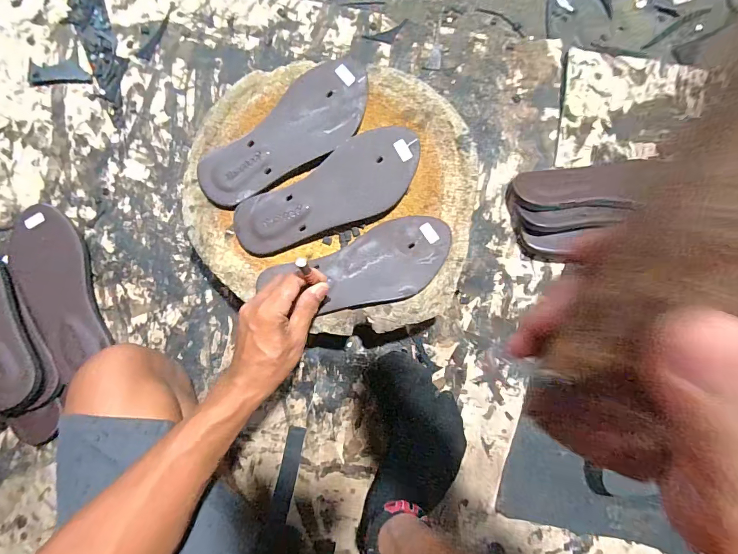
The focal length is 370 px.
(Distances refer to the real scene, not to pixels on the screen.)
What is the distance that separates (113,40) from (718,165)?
29.07 inches

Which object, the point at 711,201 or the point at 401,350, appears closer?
the point at 711,201

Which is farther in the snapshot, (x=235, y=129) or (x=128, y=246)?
(x=128, y=246)

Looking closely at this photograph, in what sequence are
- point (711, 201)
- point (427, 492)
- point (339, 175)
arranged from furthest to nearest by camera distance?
point (427, 492) > point (339, 175) > point (711, 201)

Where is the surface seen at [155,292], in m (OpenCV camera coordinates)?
(-0.308, 0.023, 0.519)

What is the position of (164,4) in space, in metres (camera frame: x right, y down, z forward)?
(-0.316, -0.418, 0.564)

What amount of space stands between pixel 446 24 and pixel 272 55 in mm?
271

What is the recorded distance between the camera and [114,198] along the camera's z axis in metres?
0.53

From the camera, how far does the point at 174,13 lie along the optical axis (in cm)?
56.3

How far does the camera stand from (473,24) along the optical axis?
59.1cm

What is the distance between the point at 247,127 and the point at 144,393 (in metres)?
0.34

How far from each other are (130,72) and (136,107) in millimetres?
56

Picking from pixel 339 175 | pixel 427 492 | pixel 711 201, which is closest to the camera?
pixel 711 201

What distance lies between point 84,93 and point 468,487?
0.80 metres

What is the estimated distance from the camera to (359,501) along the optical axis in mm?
510

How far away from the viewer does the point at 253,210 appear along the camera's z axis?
44.6 cm

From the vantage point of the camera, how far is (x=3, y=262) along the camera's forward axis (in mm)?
479

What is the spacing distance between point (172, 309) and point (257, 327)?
23.3 centimetres

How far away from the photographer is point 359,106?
0.47m

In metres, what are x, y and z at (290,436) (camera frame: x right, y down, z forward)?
(-0.112, 0.223, 0.512)

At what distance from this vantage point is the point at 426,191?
0.49m

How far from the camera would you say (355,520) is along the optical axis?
19.87 inches

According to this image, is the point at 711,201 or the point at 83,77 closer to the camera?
the point at 711,201
